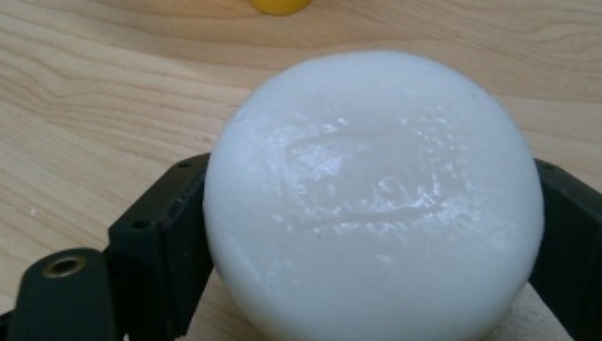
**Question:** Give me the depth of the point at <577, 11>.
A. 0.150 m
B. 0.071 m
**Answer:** A.

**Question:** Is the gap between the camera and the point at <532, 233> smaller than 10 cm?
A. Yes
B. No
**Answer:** A.

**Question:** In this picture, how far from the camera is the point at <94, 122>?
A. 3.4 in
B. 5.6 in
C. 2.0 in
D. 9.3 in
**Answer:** B.

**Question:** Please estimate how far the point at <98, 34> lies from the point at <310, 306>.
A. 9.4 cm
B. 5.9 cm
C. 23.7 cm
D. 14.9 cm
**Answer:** D.

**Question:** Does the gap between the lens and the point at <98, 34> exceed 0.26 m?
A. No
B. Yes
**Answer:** A.

